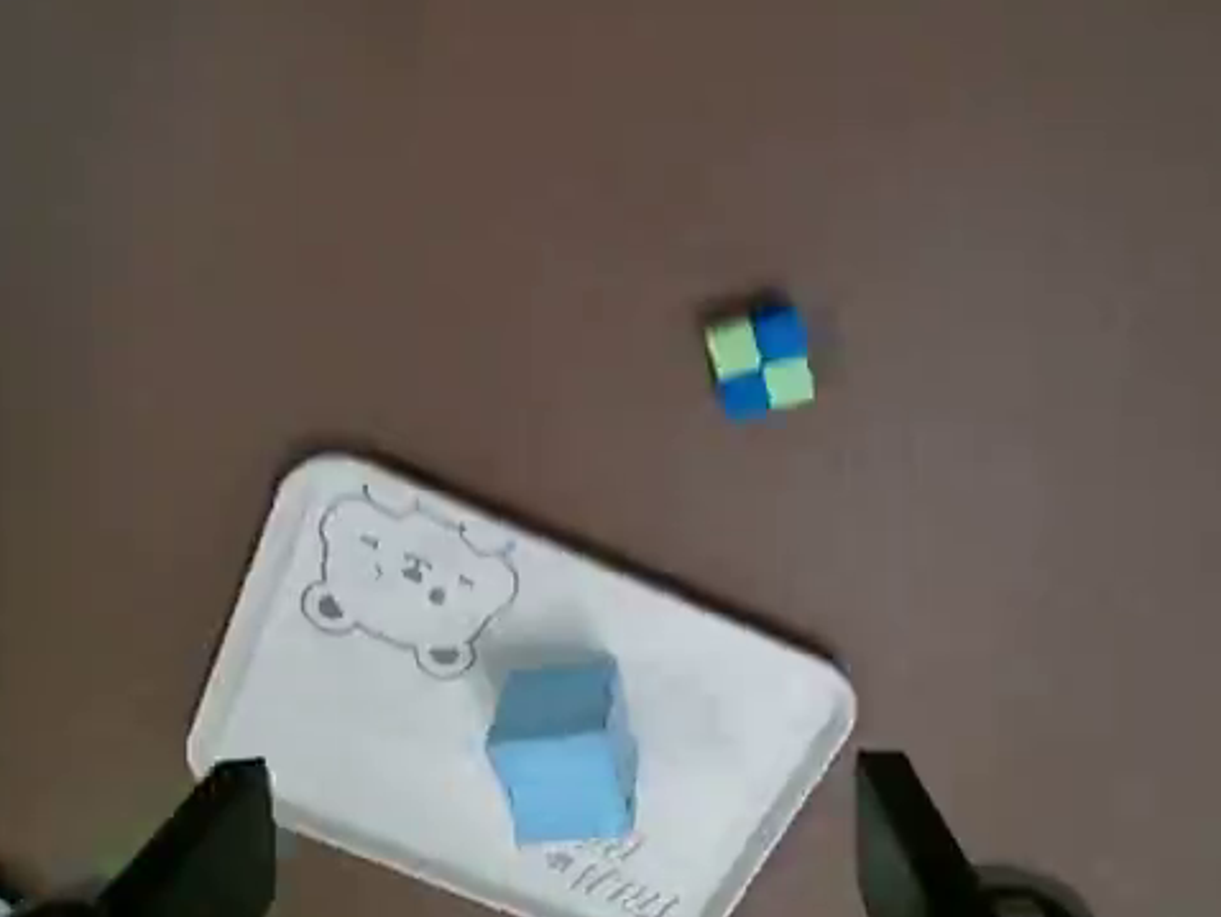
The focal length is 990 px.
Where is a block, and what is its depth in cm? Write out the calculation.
Position in the image: (563, 754)
Endpoints: (549, 668), (576, 839)
Apparent size = √((576 − 549)² + (839 − 668)²) = 173 px
Real size ≈ 8.1 cm
Depth = focal length × real size ÷ apparent size = 990 × 8.1 ÷ 173 = 46.4 cm
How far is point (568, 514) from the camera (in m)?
0.48
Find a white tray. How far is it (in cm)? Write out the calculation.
Position in the image: (353, 675)
Endpoints: (239, 605), (775, 840)
Apparent size = √((775 − 239)² + (840 − 605)²) = 585 px
Real size ≈ 30.8 cm
Depth = focal length × real size ÷ apparent size = 990 × 30.8 ÷ 585 = 52.1 cm
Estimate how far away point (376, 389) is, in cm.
46.1
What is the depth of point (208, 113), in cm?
42.2
